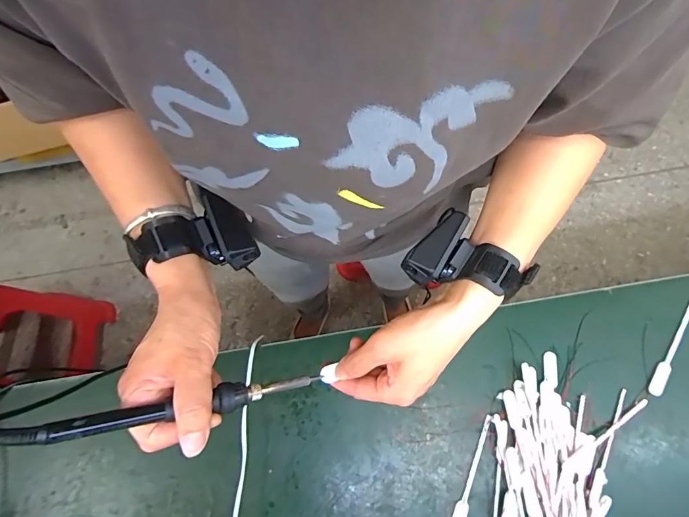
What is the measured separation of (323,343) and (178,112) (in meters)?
0.38

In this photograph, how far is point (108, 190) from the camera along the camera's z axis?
0.34 m

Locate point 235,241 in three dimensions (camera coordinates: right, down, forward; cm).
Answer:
(-9.2, -1.4, 36.1)

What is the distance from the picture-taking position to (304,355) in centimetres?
55.3

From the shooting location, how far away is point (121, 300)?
53.39 inches

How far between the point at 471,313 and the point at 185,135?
0.23 m

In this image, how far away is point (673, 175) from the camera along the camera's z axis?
4.211 feet

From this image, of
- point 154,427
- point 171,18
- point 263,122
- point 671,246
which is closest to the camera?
point 171,18

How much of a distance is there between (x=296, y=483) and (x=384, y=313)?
0.78 metres

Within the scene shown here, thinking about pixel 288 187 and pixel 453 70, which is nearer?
pixel 453 70

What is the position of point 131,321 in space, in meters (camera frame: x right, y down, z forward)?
(-0.659, 0.199, 1.333)

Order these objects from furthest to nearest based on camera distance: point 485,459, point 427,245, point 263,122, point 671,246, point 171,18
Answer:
1. point 671,246
2. point 485,459
3. point 427,245
4. point 263,122
5. point 171,18

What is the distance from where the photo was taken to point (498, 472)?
0.47m

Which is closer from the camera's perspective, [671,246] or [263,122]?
[263,122]

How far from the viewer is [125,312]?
1.34 metres

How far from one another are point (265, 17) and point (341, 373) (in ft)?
0.88

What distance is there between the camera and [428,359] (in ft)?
1.02

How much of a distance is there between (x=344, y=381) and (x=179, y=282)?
15.8 centimetres

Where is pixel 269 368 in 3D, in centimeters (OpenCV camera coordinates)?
(-9.6, 14.6, 54.8)

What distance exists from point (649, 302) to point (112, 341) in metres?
1.36

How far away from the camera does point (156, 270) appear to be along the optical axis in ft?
1.09

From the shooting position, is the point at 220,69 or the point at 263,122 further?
the point at 263,122

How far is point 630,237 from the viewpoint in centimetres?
121.8
